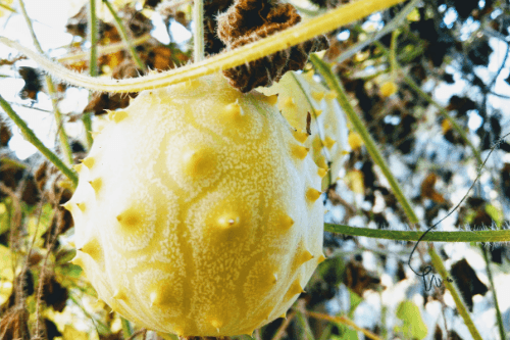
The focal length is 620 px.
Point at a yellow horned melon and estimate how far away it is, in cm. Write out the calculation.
Position in the image: (198, 211)
Endpoints: (169, 87), (226, 334)
Span in pixels = √((226 − 169)² + (334 − 87)²) = 253 px
Actual span ≈ 8.8 cm
Depth = focal length × actual span / span in pixels = 620 × 8.8 / 253 = 21.6 cm
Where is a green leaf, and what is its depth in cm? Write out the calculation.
Position in the image: (411, 321)
Endpoints: (402, 301), (418, 338)
Span in pixels = √((418 − 402)² + (338 − 301)²) = 40 px
Actual span ≈ 2.5 cm
Depth = focal length × actual span / span in pixels = 620 × 2.5 / 40 = 38.8 cm
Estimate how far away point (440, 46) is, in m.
0.357
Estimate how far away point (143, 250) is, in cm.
21.2
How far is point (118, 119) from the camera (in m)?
0.226
